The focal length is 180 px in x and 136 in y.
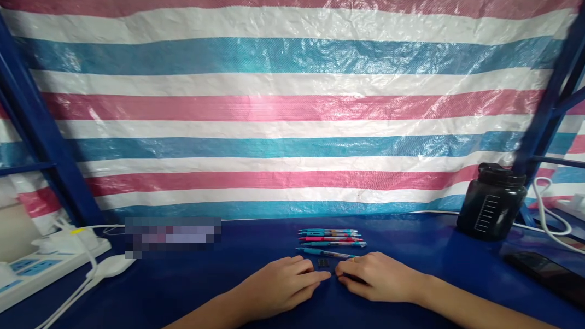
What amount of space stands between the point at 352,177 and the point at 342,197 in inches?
3.61

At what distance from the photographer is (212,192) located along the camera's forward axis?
58.6cm

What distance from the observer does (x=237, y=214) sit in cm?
61.1

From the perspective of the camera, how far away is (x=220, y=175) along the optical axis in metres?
0.567

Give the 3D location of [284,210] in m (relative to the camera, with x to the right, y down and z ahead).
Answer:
(-0.024, 0.194, 0.574)

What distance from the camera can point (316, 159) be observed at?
49.8 centimetres

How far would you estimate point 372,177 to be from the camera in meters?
0.486

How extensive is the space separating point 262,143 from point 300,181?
18.3cm

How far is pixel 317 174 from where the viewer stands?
20.52 inches

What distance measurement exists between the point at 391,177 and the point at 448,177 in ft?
0.539

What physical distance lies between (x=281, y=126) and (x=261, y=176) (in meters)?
0.212

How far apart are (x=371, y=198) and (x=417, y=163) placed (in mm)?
188

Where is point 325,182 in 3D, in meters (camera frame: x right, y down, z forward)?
(0.102, 0.074, 0.528)

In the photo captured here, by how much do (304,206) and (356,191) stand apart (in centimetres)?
17.5

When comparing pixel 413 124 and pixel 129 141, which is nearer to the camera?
pixel 413 124

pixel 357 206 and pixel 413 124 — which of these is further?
pixel 357 206

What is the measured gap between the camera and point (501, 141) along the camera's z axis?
400 millimetres

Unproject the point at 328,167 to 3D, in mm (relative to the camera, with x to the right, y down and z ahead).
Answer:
(106, 14, 505)

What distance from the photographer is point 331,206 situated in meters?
0.545

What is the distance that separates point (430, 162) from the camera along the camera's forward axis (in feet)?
1.381

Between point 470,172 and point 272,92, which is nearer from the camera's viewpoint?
point 272,92
